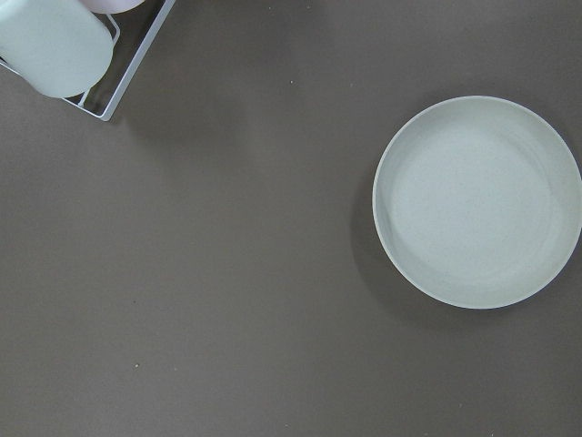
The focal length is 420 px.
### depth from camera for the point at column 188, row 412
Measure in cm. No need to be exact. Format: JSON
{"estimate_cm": 41}

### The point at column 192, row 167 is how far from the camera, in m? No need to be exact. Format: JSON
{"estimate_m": 0.42}

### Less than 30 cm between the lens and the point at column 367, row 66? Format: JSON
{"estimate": false}

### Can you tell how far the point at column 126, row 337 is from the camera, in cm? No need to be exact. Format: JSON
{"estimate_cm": 41}

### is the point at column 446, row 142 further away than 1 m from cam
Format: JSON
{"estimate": false}

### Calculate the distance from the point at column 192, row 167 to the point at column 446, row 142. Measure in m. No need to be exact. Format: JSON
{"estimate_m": 0.25}

